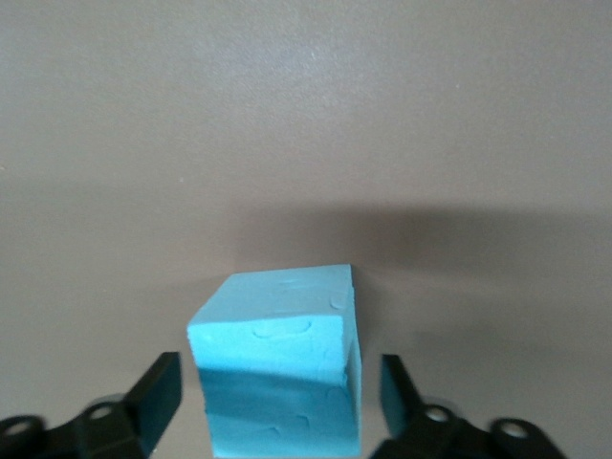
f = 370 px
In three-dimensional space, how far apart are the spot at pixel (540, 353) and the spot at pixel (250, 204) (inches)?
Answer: Looks like 6.4 inches.
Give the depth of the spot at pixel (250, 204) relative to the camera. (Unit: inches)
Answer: Somewhere near 7.3 inches.
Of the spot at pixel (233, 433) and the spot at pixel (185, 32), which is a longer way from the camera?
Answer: I'd go with the spot at pixel (185, 32).
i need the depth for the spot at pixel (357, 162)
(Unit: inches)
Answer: Close to 6.9 inches.
